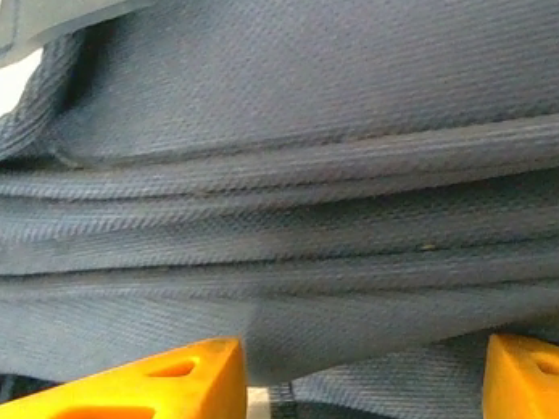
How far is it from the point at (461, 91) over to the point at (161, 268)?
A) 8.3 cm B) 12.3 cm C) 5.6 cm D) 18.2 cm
C)
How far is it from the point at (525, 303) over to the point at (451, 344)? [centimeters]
2.0 cm
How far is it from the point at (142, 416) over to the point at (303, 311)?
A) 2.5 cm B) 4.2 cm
A)
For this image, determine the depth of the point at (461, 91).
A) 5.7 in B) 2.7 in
B)
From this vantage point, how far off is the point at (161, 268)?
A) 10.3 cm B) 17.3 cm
A)
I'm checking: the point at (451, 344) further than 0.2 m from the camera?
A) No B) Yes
A)
